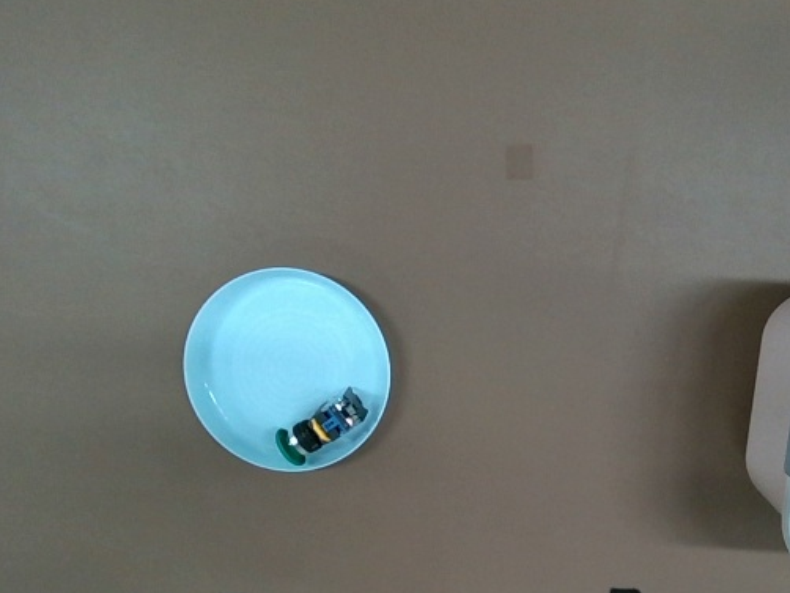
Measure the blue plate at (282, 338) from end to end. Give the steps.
True size ≈ 18.5 cm
Endpoints: (184, 369), (389, 369)
Size in the image = 389 - 184 = 205 px
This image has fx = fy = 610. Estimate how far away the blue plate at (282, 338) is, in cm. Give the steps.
Distance = focal length * true size / size in the image = 610 * 18.5 / 205 = 55.0 cm
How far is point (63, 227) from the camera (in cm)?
54.0
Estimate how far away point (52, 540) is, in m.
0.595
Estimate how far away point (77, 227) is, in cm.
53.9
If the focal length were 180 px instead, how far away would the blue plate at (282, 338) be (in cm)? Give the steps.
Distance = focal length * true size / size in the image = 180 * 18.5 / 205 = 16.2 cm
